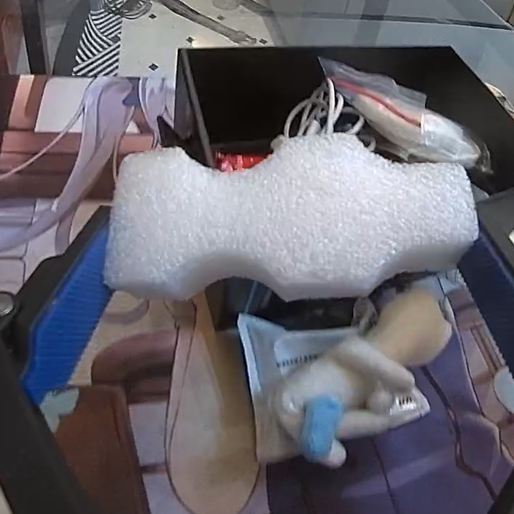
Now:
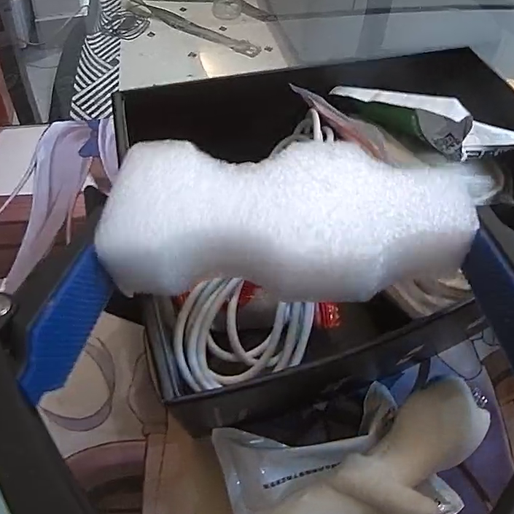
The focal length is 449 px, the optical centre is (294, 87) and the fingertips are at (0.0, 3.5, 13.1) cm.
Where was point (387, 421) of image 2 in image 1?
[371, 322]
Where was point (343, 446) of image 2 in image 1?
[338, 333]
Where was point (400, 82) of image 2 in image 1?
[397, 71]
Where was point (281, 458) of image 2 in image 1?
[291, 341]
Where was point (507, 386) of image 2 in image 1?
[467, 316]
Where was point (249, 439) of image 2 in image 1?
[266, 326]
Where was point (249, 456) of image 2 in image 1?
[266, 340]
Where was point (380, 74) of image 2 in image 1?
[371, 63]
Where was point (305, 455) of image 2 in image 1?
[309, 339]
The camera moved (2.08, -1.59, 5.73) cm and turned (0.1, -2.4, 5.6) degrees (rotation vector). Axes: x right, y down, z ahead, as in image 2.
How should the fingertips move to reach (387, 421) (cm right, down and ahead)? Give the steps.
In image 1: (371, 322)
Lens distortion: too large to triangulate
Depth ≈ 12.3 cm
Right of the camera ≈ 3.3 cm
Down from the camera ≈ 11.7 cm
Offset = (right, down, depth) − fingertips = (3.3, 11.7, 12.3) − (0.0, 3.5, 13.1) = (3.3, 8.2, -0.8) cm
Would closing now pinch that exact spot? no
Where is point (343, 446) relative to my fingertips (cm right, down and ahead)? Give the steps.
In image 1: (338, 333)
Lens distortion: too large to triangulate
Depth ≈ 11.4 cm
Right of the camera ≈ 1.6 cm
Down from the camera ≈ 12.0 cm
Offset = (right, down, depth) − fingertips = (1.6, 12.0, 11.4) − (0.0, 3.5, 13.1) = (1.6, 8.5, -1.7) cm
Would closing now pinch that exact spot? no
